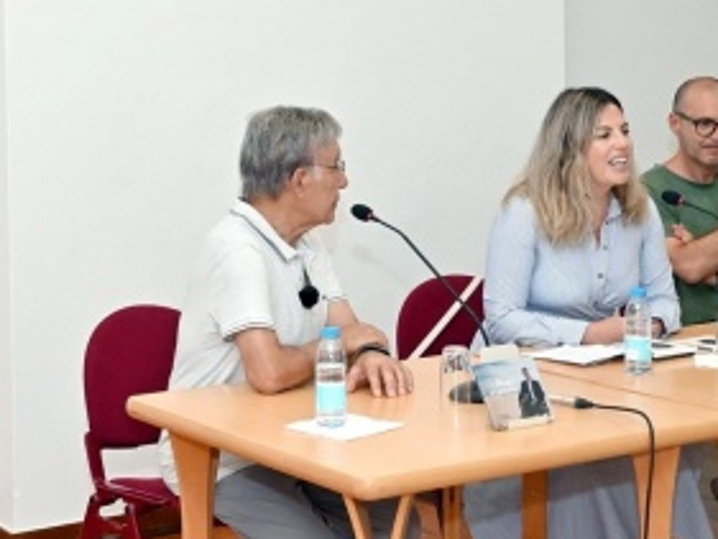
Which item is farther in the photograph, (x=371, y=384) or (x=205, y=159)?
(x=205, y=159)

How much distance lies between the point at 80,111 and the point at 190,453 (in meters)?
1.79

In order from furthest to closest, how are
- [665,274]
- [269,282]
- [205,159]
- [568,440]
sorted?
[205,159] > [665,274] > [269,282] > [568,440]

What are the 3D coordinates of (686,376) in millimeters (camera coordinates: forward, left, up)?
(3631, -675, -222)

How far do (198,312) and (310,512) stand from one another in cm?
47

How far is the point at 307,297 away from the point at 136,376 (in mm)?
553

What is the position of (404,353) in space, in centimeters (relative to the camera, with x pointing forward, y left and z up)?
(455, -12, -22)

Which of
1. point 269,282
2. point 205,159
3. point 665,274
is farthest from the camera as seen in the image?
point 205,159

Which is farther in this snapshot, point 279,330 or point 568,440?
point 279,330

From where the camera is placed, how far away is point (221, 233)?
11.7 ft

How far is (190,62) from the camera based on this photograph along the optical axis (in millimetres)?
5069

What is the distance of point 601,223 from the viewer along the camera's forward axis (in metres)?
4.14

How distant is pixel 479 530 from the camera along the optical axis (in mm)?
3994

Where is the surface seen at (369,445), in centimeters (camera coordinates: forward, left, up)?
(298, -2, -30)

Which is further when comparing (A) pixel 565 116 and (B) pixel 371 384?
(A) pixel 565 116

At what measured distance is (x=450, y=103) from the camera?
553 centimetres

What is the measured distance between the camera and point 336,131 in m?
3.62

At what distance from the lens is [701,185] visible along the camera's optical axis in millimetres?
4776

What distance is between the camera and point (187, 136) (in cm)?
509

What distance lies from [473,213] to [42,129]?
148 centimetres

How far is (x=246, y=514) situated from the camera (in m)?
3.48

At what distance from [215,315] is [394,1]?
214 centimetres

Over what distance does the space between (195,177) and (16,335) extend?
0.71 metres
